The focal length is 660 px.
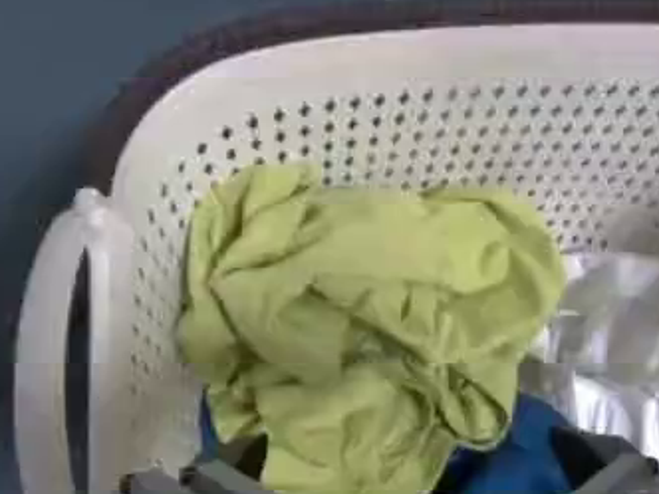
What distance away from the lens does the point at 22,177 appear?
1.586 feet

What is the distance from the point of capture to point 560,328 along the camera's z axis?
38.4 cm

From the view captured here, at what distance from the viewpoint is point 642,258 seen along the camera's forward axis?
15.59 inches

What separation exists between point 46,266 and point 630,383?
0.29 m

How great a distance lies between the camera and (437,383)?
1.088 feet

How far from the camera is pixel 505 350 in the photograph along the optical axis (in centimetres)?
35.1

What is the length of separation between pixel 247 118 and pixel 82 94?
0.26 m

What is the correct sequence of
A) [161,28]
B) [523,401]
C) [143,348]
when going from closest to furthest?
[143,348] < [523,401] < [161,28]

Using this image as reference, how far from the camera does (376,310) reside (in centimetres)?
31.1

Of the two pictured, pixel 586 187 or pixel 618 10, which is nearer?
pixel 618 10

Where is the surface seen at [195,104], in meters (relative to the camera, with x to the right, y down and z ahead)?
(-0.054, -0.058, 0.279)

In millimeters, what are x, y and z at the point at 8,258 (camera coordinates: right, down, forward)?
(-214, 9, 459)

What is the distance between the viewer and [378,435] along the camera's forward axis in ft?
1.05

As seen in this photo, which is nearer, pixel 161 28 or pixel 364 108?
pixel 364 108

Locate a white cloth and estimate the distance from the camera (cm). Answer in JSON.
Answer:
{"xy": [654, 366], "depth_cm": 33.3}

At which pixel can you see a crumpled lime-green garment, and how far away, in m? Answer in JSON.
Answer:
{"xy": [356, 324], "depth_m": 0.325}

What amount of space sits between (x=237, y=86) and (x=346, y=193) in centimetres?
8.8

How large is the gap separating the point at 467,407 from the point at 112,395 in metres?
0.18

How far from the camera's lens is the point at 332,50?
0.28 m
